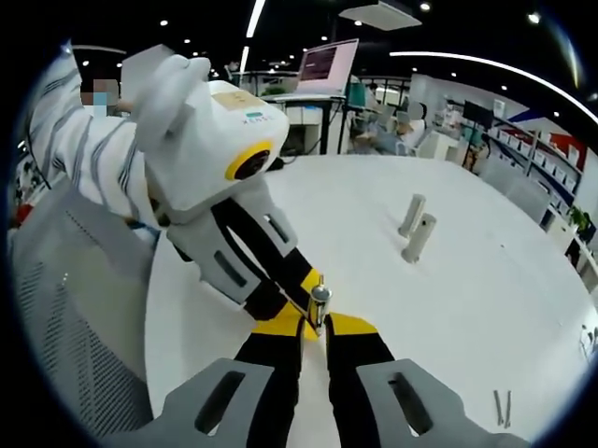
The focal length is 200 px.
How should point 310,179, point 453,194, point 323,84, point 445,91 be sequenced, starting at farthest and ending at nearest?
point 445,91
point 323,84
point 453,194
point 310,179

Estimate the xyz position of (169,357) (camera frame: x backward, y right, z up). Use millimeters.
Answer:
(-111, -121, -113)

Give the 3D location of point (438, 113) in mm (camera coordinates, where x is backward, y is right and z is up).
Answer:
(-3571, 3258, 2878)

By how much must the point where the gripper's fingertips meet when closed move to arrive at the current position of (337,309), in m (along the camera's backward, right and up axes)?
(-0.049, 0.023, -0.015)

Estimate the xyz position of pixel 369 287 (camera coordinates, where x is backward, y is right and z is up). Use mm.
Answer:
(-197, 64, -63)

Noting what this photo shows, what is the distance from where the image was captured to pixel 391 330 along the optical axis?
0.509 feet

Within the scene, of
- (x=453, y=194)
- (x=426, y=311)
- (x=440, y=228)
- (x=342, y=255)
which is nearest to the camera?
(x=426, y=311)

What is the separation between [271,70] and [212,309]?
5.567 metres

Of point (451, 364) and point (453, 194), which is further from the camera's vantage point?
point (453, 194)

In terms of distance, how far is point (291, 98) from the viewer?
0.473 m

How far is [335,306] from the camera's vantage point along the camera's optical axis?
0.177 meters

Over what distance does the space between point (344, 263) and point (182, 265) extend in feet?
0.626

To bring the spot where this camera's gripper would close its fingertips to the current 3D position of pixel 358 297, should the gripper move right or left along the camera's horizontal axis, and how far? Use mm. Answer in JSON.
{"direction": "right", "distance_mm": 45}

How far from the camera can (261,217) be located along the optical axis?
136 mm

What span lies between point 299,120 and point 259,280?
1.946m

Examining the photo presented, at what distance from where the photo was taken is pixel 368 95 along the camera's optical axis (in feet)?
4.800

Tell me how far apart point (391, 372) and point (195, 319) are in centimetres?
17.0

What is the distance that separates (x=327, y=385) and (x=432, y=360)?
10.0cm

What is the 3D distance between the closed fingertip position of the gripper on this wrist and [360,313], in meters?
0.067

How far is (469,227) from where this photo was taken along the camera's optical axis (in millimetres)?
309

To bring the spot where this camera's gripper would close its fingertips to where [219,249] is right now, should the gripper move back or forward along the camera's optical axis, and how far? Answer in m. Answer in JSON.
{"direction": "back", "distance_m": 0.020}

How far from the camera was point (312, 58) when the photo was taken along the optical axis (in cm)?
61.3

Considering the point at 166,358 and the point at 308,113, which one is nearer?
the point at 166,358

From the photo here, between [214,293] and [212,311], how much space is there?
21 millimetres

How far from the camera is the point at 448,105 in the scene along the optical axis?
10.601ft

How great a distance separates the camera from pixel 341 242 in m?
0.251

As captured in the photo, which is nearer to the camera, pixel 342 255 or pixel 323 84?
pixel 342 255
